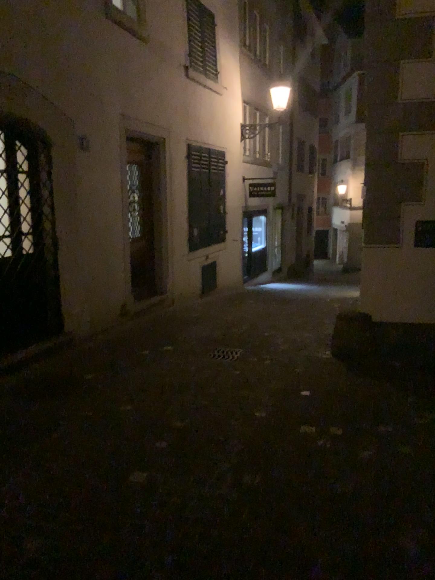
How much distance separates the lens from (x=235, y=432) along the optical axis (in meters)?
3.45

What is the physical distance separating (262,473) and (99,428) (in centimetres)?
131

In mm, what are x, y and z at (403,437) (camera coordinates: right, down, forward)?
(1258, 1036, 3277)

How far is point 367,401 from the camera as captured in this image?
12.9 feet

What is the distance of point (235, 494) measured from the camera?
2684 mm

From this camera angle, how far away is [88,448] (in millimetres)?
3240

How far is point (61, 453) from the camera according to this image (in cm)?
318

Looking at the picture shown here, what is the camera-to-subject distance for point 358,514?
245 cm

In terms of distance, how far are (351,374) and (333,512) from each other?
87.6 inches

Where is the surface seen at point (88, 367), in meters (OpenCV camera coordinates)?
(-1.30, 0.84, 4.92)

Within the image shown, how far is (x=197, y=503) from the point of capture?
2611mm

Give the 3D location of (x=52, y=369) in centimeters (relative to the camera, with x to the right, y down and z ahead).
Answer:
(-163, 85, 482)

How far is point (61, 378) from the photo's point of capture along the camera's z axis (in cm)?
458

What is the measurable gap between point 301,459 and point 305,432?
1.30ft

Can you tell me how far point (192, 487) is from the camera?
2775 millimetres
